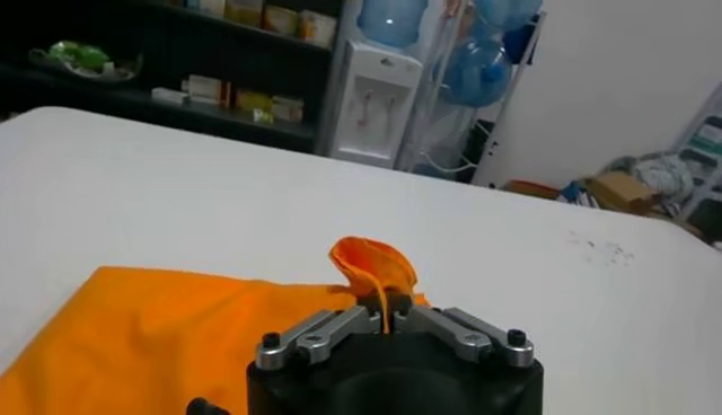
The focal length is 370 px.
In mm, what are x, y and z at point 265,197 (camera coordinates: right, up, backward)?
(-121, 20, -471)

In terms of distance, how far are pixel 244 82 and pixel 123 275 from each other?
1673 millimetres

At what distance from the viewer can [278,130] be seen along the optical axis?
1627mm

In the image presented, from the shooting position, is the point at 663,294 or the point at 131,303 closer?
the point at 131,303

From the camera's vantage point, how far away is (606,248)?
0.601 metres

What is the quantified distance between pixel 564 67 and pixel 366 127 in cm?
114.5

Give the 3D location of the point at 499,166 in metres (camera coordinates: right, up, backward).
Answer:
(0.803, 0.274, -2.164)

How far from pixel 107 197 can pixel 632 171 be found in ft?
8.374

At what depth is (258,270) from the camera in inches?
14.04

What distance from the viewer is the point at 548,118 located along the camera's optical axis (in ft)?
6.718

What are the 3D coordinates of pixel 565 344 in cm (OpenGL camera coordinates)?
(20.7, -13.2, -37.4)

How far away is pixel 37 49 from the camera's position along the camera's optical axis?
1.596 meters

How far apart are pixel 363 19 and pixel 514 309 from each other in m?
1.425

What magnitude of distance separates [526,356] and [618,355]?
0.998 feet

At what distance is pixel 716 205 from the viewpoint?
83.60 inches

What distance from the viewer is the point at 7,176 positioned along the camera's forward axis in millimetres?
383

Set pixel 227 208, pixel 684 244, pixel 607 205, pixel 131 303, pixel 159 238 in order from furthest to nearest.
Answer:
pixel 607 205
pixel 684 244
pixel 227 208
pixel 159 238
pixel 131 303

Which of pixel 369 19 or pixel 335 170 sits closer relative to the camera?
pixel 335 170

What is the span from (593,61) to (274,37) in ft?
5.296

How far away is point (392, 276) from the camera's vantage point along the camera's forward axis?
259mm

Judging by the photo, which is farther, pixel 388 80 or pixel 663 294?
pixel 388 80

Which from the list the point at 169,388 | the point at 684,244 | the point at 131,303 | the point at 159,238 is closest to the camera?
the point at 169,388

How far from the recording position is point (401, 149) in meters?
1.923
